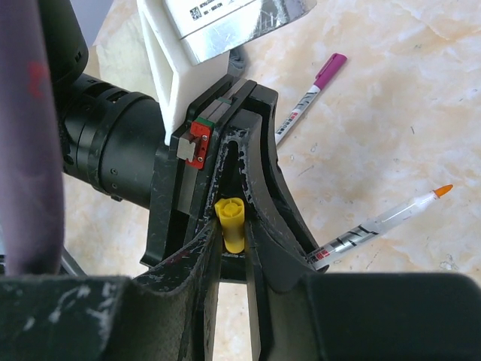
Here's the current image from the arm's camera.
From the camera's viewpoint, would 'go right of the yellow cap at (229, 210)' be a good hint for finding the orange-tipped pen at (440, 192)?
yes
Suppose a leash fixed at the camera lets a toy go as far as the orange-tipped pen at (440, 192) at most. Could the toy get to the magenta-capped pen at (336, 60)?
no
Which side, left or right, should the arm veer to deliberately nudge the magenta-capped pen at (336, 60)?
right
Which side of the image centre has room free of the orange-tipped pen at (440, 192), left or right?
left
Shove the yellow cap at (229, 210) toward the magenta-capped pen at (336, 60): does it go left or right in this picture?
right
